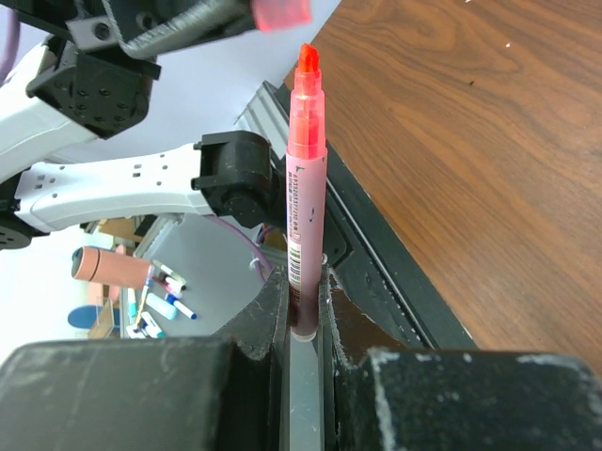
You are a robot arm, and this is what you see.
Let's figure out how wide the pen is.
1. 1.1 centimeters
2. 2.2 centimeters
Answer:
1
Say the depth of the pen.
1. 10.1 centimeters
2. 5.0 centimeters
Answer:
1
